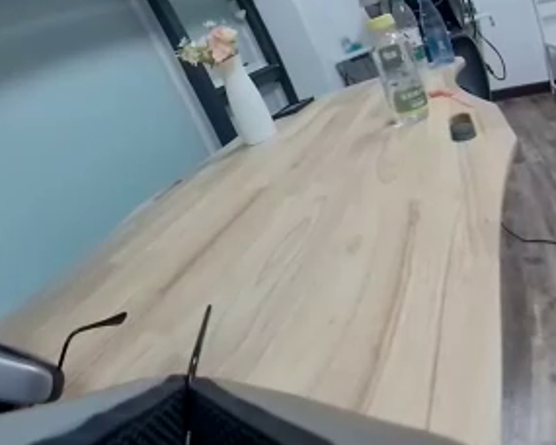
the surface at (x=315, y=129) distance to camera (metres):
0.715
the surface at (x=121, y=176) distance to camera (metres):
1.095
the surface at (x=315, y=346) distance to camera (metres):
0.190
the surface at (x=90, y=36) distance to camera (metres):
0.998
